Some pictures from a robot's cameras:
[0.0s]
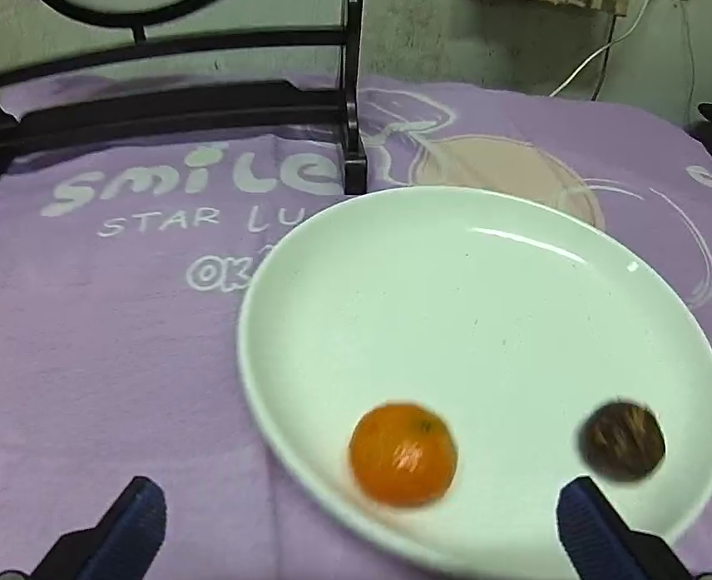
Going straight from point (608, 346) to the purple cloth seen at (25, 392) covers 32.8 cm.
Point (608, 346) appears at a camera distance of 27.6 cm.
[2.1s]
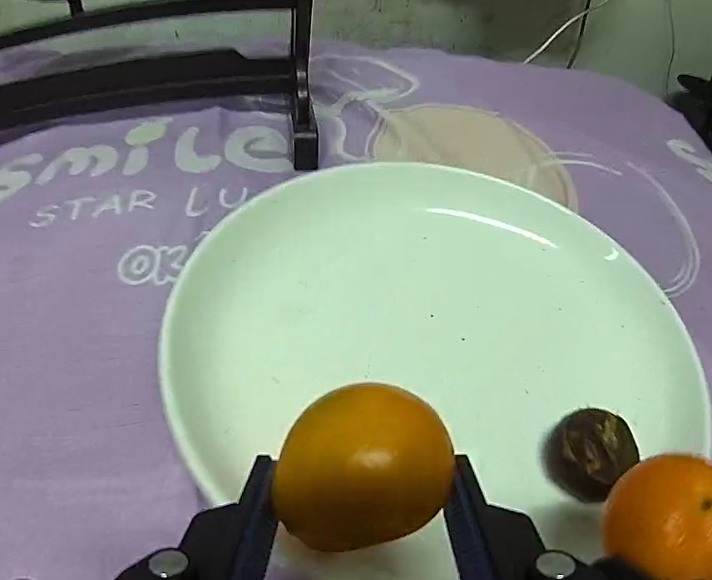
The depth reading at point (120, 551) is 16.2 cm.
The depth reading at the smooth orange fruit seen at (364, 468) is 9.5 cm.
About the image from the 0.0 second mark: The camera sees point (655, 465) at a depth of 20.0 cm.
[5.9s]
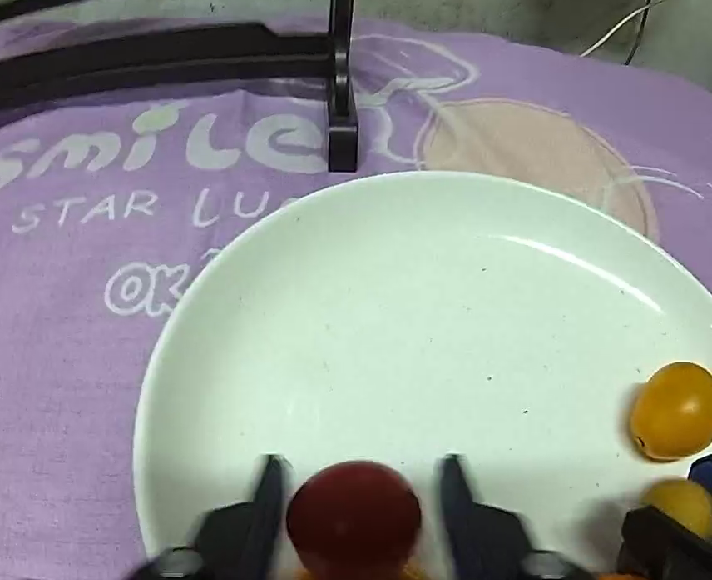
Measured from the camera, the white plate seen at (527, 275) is 23.3 cm away.
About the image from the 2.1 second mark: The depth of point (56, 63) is 41.8 cm.
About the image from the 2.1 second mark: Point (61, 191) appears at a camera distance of 30.4 cm.
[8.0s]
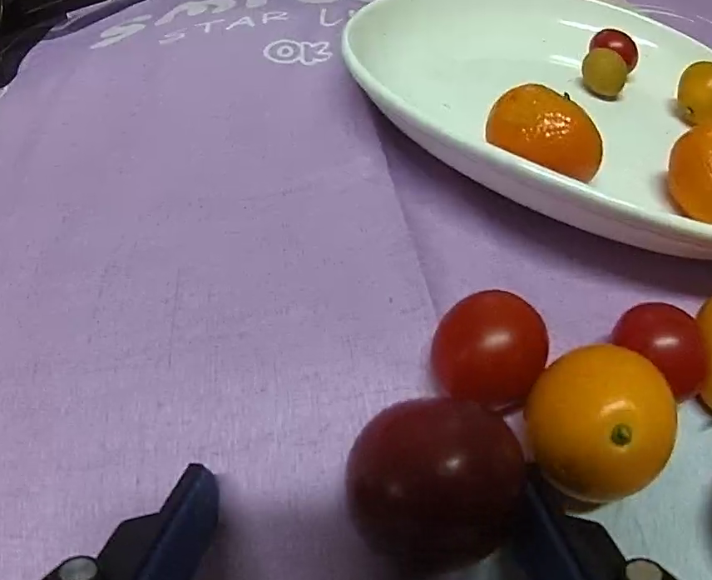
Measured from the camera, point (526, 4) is 29.0 cm away.
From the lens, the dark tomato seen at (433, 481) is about 8.8 cm away.
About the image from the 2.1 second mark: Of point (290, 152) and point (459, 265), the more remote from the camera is point (290, 152).
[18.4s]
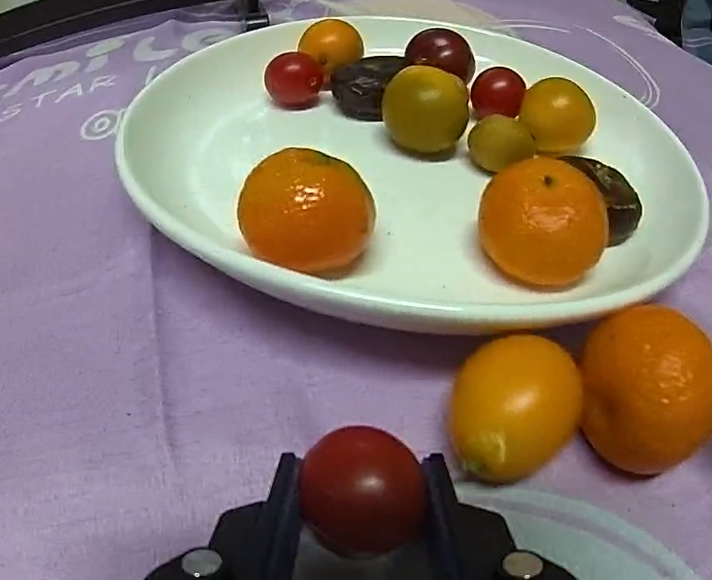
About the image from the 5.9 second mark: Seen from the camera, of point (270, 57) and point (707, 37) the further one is point (707, 37).
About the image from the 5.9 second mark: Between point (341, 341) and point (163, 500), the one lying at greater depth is point (341, 341).
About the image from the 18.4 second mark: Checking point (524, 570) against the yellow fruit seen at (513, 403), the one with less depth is point (524, 570).
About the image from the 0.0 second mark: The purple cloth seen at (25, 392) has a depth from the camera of 22.6 cm.
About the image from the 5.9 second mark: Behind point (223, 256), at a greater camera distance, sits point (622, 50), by 70.3 cm.
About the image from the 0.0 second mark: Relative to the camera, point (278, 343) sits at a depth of 24.3 cm.
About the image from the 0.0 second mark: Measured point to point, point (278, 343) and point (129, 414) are 8.2 cm apart.
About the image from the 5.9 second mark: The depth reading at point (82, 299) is 20.8 cm.
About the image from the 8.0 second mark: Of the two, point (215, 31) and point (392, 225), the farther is point (215, 31).
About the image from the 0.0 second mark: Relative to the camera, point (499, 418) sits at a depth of 23.6 cm.
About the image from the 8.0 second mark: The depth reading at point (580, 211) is 14.3 cm.
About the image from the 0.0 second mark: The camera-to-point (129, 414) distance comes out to 22.4 cm.
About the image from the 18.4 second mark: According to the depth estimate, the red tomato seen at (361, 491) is 10.2 cm from the camera.
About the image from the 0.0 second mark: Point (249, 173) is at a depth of 38.6 cm.
